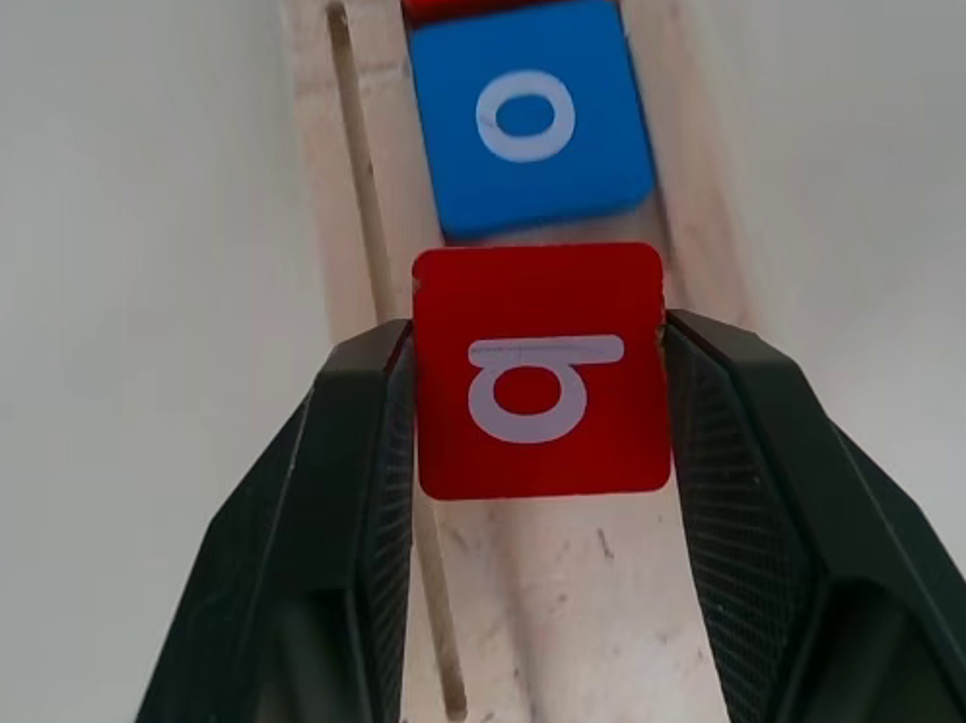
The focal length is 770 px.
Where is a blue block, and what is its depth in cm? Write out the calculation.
Pixel: (531, 103)
Edge pixels: (424, 137), (638, 98)
Apparent size = √((638 − 424)² + (137 − 98)²) = 218 px
Real size ≈ 3.2 cm
Depth = focal length × real size / apparent size = 770 × 3.2 / 218 = 11.3 cm
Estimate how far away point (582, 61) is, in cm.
11.1
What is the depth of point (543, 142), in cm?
11.1
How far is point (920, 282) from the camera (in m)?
0.117
